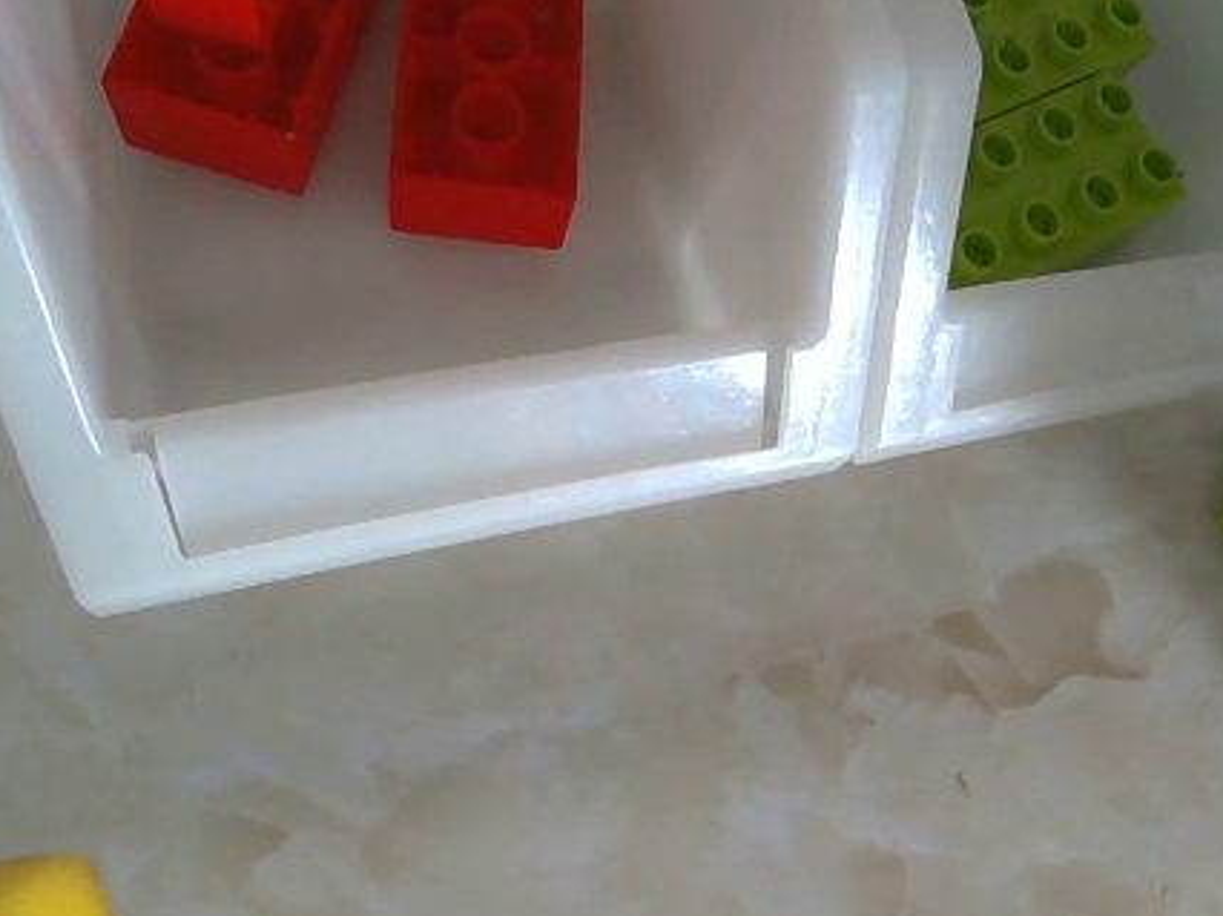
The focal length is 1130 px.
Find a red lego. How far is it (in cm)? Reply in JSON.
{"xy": [492, 55], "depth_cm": 20.3}
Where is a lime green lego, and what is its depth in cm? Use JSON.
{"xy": [1052, 18], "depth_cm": 22.8}
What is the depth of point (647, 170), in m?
0.220
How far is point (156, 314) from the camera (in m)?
0.196
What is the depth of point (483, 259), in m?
0.212
